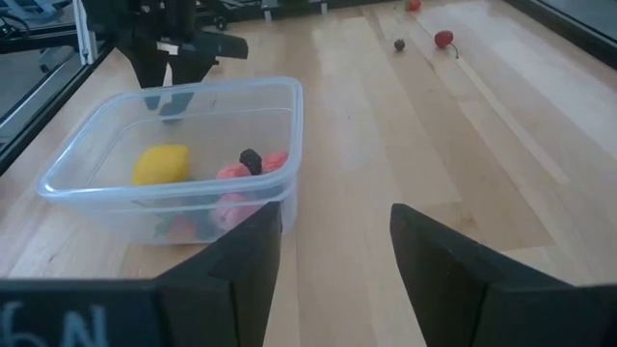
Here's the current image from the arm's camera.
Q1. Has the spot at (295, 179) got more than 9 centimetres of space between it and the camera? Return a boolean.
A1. true

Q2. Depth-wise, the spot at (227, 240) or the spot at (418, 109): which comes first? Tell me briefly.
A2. The spot at (227, 240).

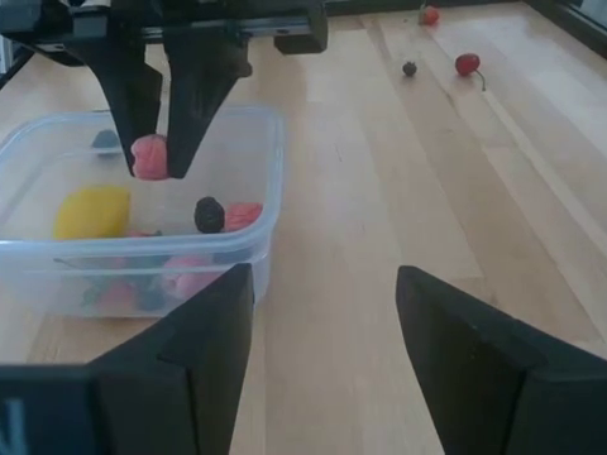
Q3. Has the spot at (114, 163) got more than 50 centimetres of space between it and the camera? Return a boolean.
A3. false

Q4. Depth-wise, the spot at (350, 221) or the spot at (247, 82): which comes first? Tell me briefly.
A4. The spot at (350, 221).

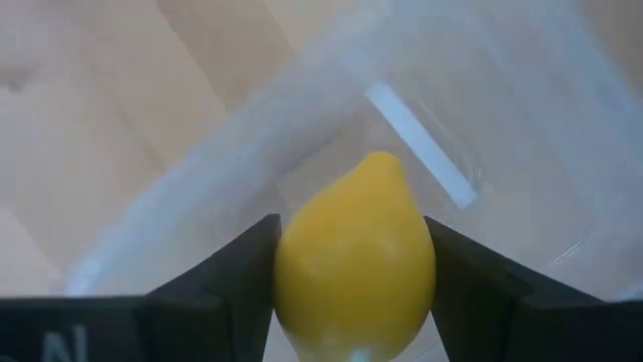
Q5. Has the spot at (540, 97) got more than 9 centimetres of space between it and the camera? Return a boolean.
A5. true

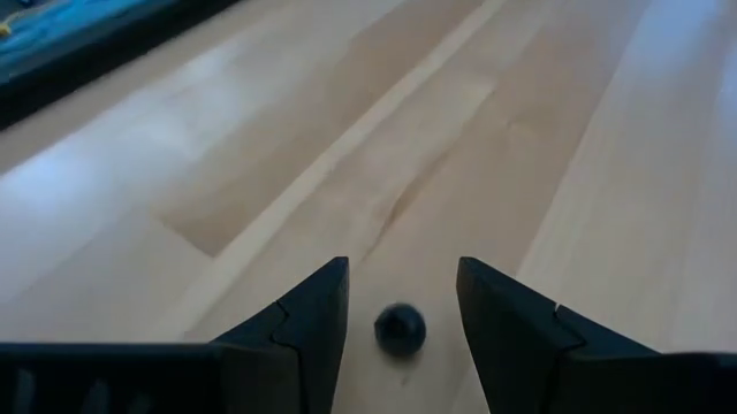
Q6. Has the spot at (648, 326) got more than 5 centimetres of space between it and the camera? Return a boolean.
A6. true

